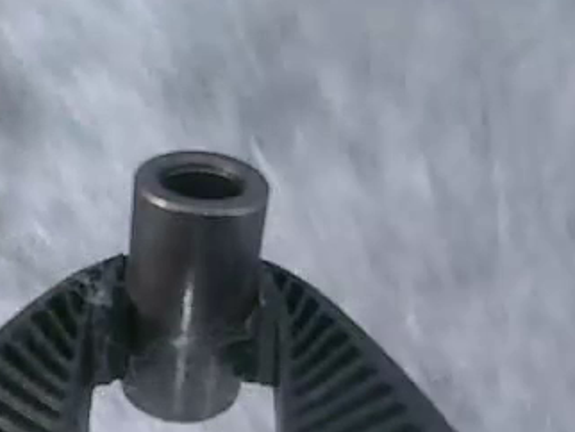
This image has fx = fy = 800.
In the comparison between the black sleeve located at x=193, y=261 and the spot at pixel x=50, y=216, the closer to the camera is the black sleeve located at x=193, y=261.
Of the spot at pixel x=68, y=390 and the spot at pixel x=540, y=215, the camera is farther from the spot at pixel x=540, y=215.
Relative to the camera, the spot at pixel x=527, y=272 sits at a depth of 16.5 centimeters.
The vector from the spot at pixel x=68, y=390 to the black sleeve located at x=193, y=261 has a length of 2.2 centimeters.
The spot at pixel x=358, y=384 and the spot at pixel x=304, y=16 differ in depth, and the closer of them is the spot at pixel x=358, y=384.
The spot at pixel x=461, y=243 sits 16.4 centimeters from the camera.
